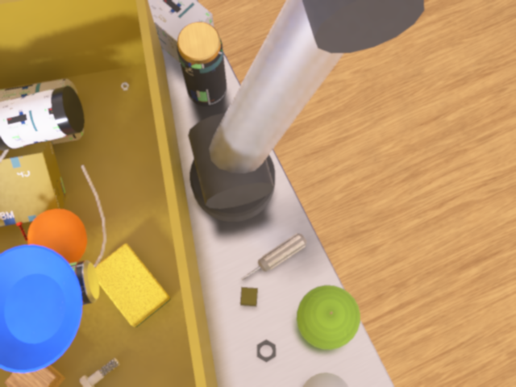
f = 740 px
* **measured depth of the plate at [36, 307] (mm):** 867
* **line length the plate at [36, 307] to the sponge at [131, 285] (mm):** 150
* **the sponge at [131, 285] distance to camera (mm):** 988
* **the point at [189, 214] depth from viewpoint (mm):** 1035
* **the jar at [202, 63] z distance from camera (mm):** 958
